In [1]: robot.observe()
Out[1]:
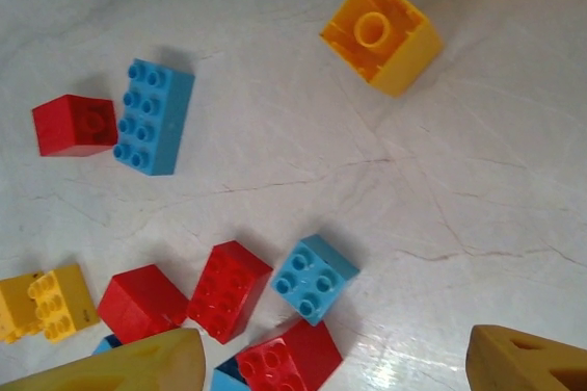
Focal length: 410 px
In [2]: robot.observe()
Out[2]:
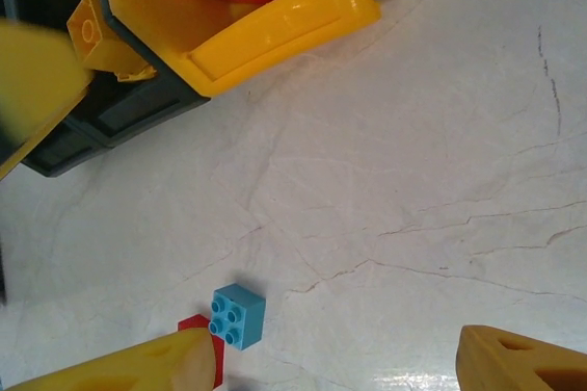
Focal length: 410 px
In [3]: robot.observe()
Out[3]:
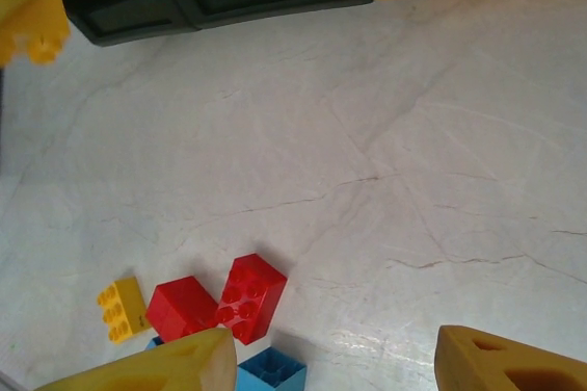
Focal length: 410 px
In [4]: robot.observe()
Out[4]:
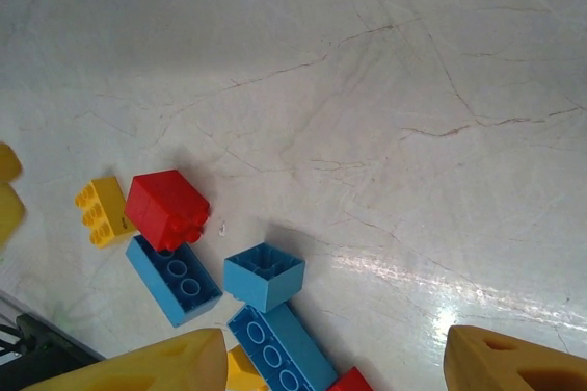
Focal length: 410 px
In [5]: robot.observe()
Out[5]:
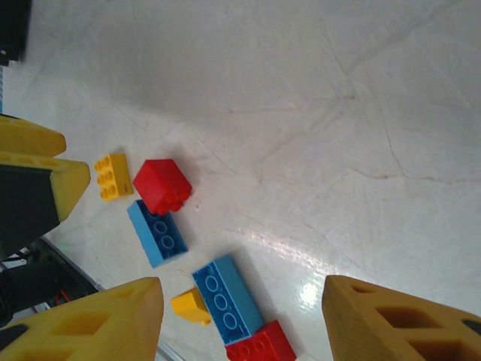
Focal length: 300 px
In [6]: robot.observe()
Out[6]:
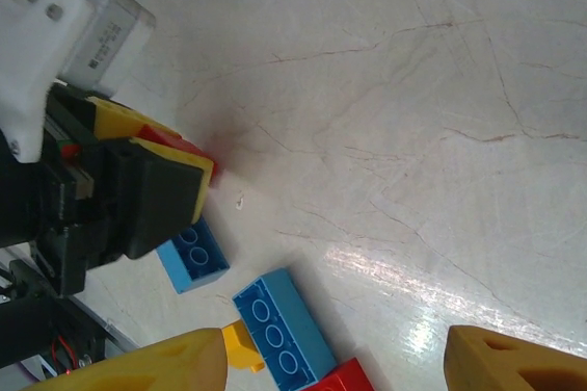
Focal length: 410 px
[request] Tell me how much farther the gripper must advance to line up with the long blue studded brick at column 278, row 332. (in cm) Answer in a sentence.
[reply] Along the tool axis, the long blue studded brick at column 278, row 332 sits beyond the tool tip by 10.8 centimetres.
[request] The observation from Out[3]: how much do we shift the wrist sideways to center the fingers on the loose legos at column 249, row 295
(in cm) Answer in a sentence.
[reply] The horizontal offset in the image from the tool tip to the loose legos at column 249, row 295 is 5.0 centimetres left.
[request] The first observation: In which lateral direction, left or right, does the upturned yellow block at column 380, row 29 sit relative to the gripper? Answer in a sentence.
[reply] Aligning the TCP with the upturned yellow block at column 380, row 29 requires a shift to the right.
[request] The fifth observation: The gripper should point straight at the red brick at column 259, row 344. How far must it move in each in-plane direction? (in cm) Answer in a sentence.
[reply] Getting the TCP in line with the red brick at column 259, row 344 takes 1.5 centimetres right and 13.5 centimetres down.
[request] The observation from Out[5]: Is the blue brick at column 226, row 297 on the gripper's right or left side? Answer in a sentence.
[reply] Relative to my fingers, the blue brick at column 226, row 297 is on my left.
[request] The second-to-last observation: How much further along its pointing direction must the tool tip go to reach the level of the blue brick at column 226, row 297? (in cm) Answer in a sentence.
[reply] The forward offset of the blue brick at column 226, row 297 from the gripper's fingertips along the tool axis is 10.3 centimetres.
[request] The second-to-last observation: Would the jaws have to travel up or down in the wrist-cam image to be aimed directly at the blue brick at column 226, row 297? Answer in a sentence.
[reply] To point right at the blue brick at column 226, row 297, the image-frame shift for the gripper is down.
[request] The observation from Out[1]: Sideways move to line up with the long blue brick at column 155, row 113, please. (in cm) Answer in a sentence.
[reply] In the left-right direction, the long blue brick at column 155, row 113 is displaced from the claw by 10.2 centimetres left.
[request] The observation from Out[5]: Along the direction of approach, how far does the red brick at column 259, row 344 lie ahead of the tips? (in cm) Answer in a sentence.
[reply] Ignoring sideways offset, the red brick at column 259, row 344 is ahead of the fingertips along the tool axis by 7.7 centimetres.
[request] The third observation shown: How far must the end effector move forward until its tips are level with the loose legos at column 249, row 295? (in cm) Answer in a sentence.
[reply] Counting only the direction the gripper points, the loose legos at column 249, row 295 is ahead of the jaw tips by 13.0 centimetres.
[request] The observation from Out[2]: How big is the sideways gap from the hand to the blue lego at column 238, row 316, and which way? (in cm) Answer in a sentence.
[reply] Measured left/right from the fingertips, the blue lego at column 238, row 316 sits 6.0 centimetres left.
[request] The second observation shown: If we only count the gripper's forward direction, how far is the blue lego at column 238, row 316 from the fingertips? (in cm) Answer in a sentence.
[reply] Looking down the gripper's axis, the fingertips are behind the blue lego at column 238, row 316 by 13.4 centimetres.
